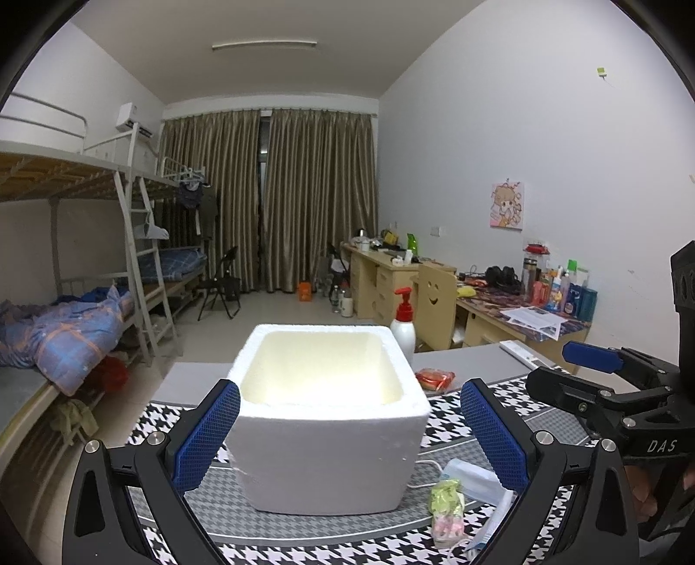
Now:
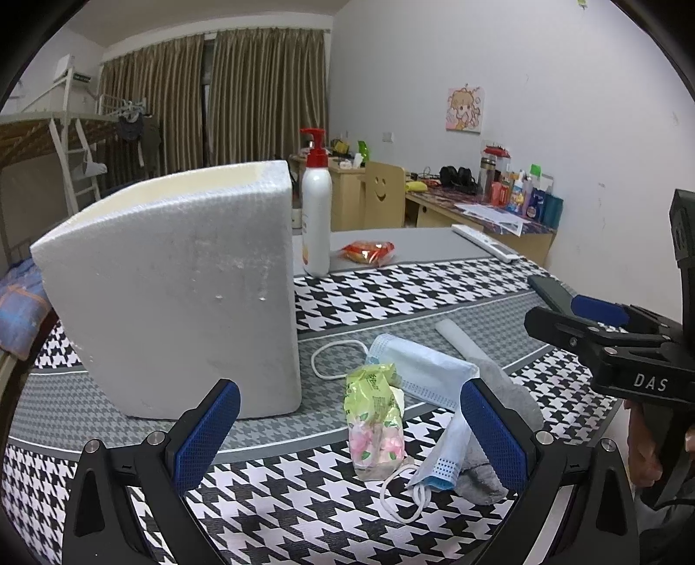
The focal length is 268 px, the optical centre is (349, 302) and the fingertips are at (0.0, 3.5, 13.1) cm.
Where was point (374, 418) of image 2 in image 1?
[449, 513]
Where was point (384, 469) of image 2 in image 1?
[451, 541]
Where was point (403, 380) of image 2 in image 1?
[464, 488]
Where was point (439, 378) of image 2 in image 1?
[487, 487]
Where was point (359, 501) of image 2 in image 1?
[434, 560]
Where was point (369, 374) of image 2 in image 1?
[447, 487]
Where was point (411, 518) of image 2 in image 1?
out of view
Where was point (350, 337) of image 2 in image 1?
[426, 456]
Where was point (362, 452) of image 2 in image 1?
[441, 532]
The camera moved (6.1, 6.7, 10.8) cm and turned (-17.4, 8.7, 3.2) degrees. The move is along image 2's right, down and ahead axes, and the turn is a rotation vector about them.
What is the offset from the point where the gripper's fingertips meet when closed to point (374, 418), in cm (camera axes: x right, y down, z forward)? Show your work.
Match in image 1: (449, 513)
Lens distortion: too large to triangulate
Depth ≈ 15.5 cm
Right of the camera ≈ 1.5 cm
Down from the camera ≈ 7.2 cm
Offset = (right, down, depth) − fingertips = (1.5, 7.2, 15.5) − (0.0, 3.5, 13.1) = (1.5, 3.7, 2.4) cm
Between the fingers? no
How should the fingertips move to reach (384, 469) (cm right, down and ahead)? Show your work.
Match in image 1: (451, 541)
Lens distortion: too large to triangulate
Depth ≈ 14.3 cm
Right of the camera ≈ 2.1 cm
Down from the camera ≈ 10.4 cm
Offset = (right, down, depth) − fingertips = (2.1, 10.4, 14.3) − (0.0, 3.5, 13.1) = (2.1, 6.9, 1.2) cm
Between the fingers? no
